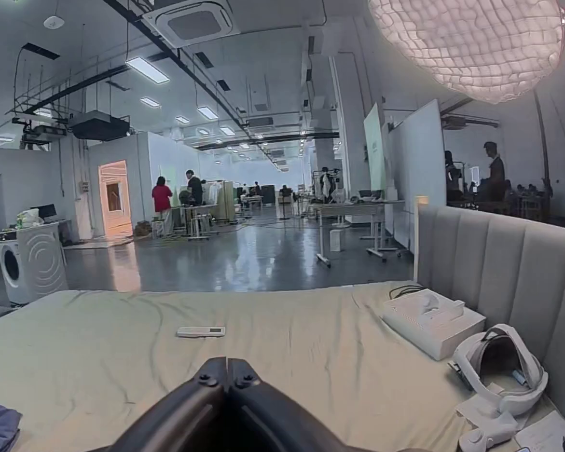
- Depth reading at the surface at (196, 250)?
- I'd estimate 15.4 ft.
- What depth does the camera see the surface at (174, 172) at?
- The camera is 23.7 ft from the surface at (174, 172).
- Depth reading at the surface at (428, 321)?
- About 2.3 ft from the camera.
- Need depth of the surface at (402, 126) from the camera.
- I'd estimate 11.6 ft.
- Which object has the greater depth, the surface at (25, 363) or the surface at (325, 276)?
- That would be the surface at (325, 276).
- What distance separates the surface at (174, 172) from the surface at (25, 363)?
- They're about 24.2 ft apart.
- How distant is the surface at (196, 250) from the surface at (325, 276)?
- About 8.7 ft apart.
- How far does the camera sit from the surface at (337, 115)?
- 20.2 ft, roughly.
